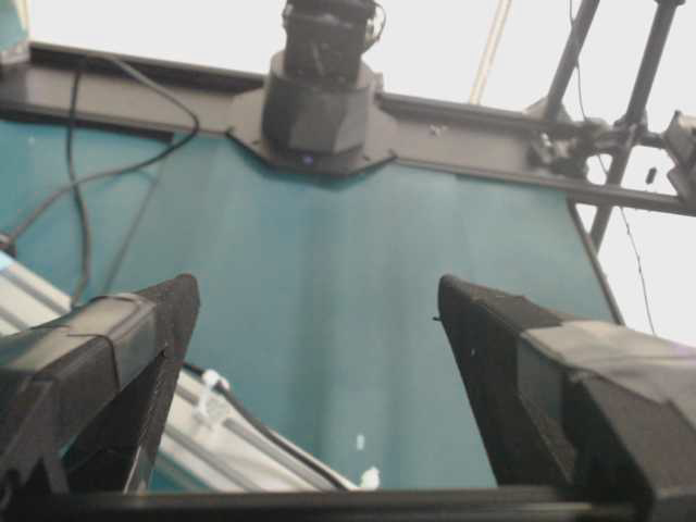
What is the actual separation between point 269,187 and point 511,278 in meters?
0.258

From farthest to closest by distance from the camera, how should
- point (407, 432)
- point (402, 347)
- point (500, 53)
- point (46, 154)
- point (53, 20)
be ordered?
1. point (500, 53)
2. point (53, 20)
3. point (46, 154)
4. point (402, 347)
5. point (407, 432)

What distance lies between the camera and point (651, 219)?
78.7cm

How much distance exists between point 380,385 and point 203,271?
7.08 inches

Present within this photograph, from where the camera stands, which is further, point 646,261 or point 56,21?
point 56,21

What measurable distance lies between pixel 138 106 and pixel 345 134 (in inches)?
9.62

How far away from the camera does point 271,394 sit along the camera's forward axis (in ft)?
1.743

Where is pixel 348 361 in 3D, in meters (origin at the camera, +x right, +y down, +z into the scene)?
(0.011, 0.085, 0.569)

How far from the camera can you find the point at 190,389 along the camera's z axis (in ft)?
1.573

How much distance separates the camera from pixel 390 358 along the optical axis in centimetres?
57.9

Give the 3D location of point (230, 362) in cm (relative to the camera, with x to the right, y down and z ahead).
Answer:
(-8.2, 8.3, 54.6)

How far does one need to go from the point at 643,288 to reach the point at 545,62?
81.4 cm

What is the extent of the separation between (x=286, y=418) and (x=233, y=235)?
0.195m

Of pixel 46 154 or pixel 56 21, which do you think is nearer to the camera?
pixel 46 154

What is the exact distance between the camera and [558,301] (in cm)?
64.4

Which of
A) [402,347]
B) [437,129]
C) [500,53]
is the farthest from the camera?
[500,53]

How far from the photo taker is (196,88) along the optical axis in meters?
0.846

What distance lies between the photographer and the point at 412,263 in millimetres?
662

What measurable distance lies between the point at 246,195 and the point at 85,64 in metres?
0.320

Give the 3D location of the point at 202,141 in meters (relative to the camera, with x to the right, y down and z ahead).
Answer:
(-0.145, -0.127, 0.764)

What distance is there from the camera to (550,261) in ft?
2.262

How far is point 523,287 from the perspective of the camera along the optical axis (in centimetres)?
65.2
